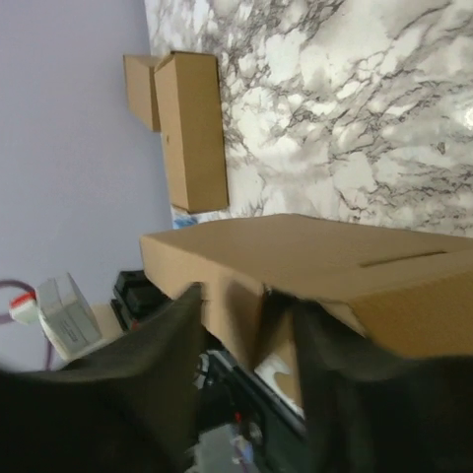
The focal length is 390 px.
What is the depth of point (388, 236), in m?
0.22
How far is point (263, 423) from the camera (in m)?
0.50
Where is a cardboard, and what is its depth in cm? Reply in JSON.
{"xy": [139, 68], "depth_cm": 57.8}
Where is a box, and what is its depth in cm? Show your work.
Pixel: (187, 88)
Opposite edges: (184, 52), (198, 211)
Size in pixels = √((198 − 184)² + (211 − 52)²) = 160 px
Real size ≈ 17.9 cm
Depth = focal length × real size ÷ size in pixels = 390 × 17.9 ÷ 160 = 43.6 cm
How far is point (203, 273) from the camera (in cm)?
18.7
